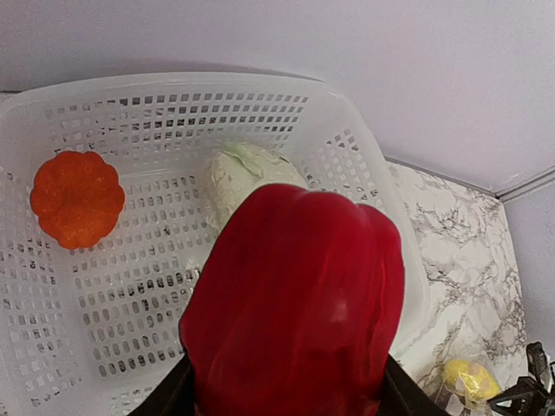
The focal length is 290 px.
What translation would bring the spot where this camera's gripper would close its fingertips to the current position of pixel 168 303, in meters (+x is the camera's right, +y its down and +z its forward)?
(-0.105, 0.029, 0.152)

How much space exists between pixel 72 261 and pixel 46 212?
0.213ft

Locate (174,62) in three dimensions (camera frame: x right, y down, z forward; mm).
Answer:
(-114, -159, 266)

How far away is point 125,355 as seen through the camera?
0.688ft

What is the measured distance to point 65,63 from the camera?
22.6cm

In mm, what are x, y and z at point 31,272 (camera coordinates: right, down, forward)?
(-199, 47, 169)

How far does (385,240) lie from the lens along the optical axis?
7.4cm

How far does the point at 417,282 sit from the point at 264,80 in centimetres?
23.9

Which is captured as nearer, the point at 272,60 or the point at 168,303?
the point at 168,303

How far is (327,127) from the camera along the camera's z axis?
30.8cm

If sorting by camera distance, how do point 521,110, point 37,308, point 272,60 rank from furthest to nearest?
point 521,110 → point 272,60 → point 37,308

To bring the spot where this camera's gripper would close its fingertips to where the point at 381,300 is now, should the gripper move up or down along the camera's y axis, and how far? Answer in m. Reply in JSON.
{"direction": "up", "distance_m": 0.031}

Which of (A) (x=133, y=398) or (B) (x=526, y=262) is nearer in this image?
(A) (x=133, y=398)

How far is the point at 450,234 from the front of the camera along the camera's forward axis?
490mm

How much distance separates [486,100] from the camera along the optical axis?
1.142 feet

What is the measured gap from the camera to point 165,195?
0.28 metres

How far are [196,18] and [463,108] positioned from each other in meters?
0.39

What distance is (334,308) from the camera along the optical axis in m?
0.06

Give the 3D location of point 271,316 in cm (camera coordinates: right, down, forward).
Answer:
(-0.3, 2.3, 6.3)

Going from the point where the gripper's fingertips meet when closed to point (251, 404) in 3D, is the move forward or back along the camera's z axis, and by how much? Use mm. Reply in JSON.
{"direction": "back", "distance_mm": 35}

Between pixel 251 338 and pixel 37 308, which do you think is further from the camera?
pixel 37 308

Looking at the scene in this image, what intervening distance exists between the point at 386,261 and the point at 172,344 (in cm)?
23.0

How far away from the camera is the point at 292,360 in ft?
0.20

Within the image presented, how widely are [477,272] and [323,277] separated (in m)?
0.59

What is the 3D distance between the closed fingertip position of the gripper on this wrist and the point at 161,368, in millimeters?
190

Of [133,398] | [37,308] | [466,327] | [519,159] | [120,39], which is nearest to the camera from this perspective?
[37,308]

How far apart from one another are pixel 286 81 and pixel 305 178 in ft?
0.40
